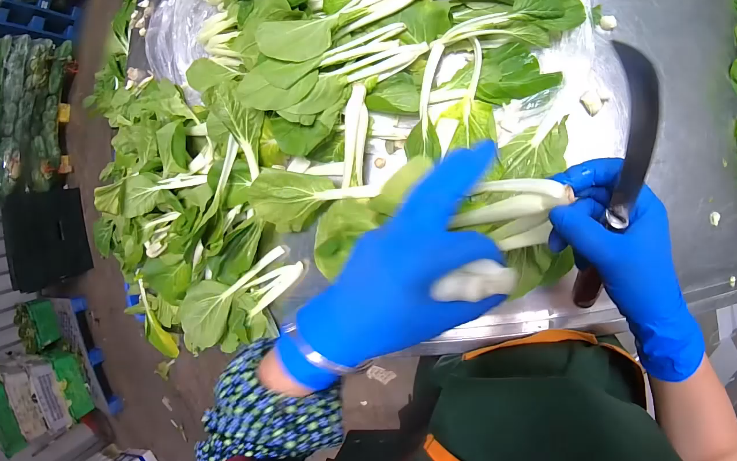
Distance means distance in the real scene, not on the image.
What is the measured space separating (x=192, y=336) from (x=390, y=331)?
46.5 cm

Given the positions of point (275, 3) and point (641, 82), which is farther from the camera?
point (275, 3)

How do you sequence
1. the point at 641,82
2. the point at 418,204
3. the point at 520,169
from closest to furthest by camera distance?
the point at 641,82, the point at 418,204, the point at 520,169

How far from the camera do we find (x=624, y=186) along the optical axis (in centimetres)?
15.3

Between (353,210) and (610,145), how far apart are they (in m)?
0.327

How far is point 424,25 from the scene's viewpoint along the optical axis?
0.380 meters

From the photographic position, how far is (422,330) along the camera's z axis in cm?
19.9

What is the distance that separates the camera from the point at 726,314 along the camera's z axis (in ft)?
2.988

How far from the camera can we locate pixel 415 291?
19.6 cm

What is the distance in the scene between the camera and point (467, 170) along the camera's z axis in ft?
0.711

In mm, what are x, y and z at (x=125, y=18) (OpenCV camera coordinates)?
(-823, -664, 788)

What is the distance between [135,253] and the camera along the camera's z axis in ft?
1.863

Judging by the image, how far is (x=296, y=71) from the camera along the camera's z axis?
0.394 meters

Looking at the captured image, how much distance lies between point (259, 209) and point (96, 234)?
90.8 centimetres

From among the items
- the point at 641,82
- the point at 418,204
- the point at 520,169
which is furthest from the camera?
the point at 520,169

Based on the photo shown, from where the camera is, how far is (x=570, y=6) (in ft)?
1.045

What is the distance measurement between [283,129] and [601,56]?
427 mm

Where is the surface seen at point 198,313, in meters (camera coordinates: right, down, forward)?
(-0.278, 0.133, 0.514)

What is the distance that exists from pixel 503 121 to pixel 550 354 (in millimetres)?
279

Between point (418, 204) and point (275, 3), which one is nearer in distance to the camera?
point (418, 204)

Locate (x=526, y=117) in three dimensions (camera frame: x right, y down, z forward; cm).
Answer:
(18.6, -13.6, 37.7)

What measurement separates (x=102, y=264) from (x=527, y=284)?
8.592 ft
